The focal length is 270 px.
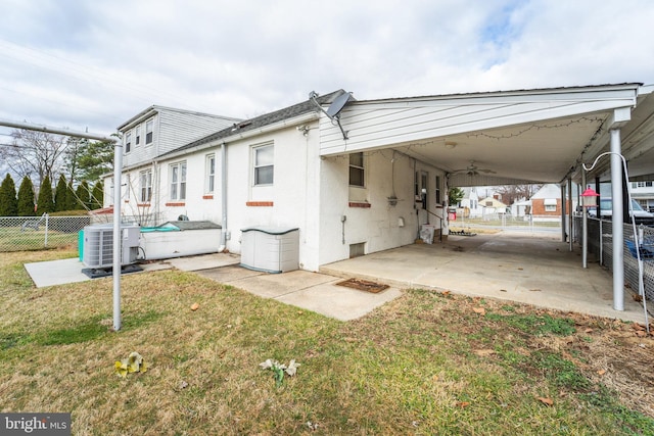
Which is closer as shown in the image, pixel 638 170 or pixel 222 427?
pixel 222 427

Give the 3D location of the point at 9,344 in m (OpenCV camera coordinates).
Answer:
(-3.20, 1.28, 2.75)

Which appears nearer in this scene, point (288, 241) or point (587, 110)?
point (587, 110)

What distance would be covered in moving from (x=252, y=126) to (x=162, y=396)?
7521 mm

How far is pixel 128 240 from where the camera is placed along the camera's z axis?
5.54 metres

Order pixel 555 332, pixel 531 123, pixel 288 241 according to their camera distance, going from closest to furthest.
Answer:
pixel 555 332 < pixel 531 123 < pixel 288 241

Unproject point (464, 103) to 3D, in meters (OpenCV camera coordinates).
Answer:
(2.09, -1.74, 4.15)

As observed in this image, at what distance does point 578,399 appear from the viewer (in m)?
1.96

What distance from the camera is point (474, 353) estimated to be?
2.62 m

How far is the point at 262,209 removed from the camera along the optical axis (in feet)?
23.9

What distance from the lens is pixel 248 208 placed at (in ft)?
25.1

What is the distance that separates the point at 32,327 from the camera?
3.14m

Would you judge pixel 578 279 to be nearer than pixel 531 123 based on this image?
No

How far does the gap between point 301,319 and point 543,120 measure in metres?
4.13

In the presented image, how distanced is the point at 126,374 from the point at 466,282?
16.0ft

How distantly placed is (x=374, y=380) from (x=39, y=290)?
5571mm

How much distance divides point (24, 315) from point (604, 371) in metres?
6.30

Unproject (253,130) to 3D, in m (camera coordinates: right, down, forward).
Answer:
(-1.90, -2.29, 7.10)

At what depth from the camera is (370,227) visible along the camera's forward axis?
774 cm

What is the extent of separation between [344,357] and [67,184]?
26213 millimetres

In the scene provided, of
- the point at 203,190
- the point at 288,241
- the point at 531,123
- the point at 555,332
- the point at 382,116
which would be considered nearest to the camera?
the point at 555,332

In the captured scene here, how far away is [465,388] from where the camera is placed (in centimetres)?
209

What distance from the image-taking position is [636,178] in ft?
37.7
